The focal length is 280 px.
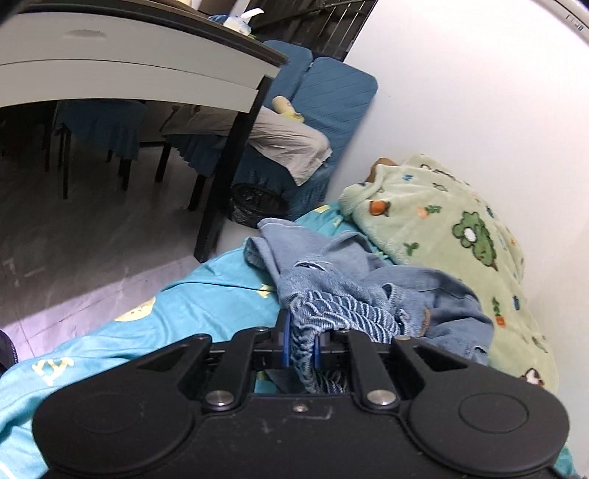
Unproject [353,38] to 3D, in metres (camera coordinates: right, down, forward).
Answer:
(0.255, -1.036, 1.005)

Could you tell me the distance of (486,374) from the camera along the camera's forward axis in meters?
0.060

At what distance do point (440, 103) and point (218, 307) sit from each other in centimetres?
120.1

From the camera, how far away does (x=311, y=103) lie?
1118 millimetres

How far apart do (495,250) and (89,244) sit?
4.278 feet

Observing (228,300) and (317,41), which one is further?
(317,41)

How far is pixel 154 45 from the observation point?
1.116 feet

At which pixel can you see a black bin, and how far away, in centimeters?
[258, 203], 93.6 centimeters

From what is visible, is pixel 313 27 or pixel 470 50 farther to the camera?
pixel 313 27

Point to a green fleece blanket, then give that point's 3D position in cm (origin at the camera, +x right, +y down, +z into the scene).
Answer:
(460, 236), at (41.2, -4.3, 62.3)

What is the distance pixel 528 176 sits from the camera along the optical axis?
884 mm

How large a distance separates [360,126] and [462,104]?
49.6cm

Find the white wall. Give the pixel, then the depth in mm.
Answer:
(479, 92), 860 mm

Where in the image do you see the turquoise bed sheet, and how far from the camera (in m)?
(206,295), 0.355 m

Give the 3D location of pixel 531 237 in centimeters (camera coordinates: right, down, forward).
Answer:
(109.6, -7.3, 96.3)

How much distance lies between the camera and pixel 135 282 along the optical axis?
29.38 inches

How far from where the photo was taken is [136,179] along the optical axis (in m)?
1.220

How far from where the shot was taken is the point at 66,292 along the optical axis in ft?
1.928

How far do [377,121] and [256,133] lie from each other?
59.8 centimetres

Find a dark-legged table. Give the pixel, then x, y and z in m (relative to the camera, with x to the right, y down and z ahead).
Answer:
[228,155], at (-0.210, -0.284, 0.743)

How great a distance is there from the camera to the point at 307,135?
0.871 m

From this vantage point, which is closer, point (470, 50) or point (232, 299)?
point (232, 299)
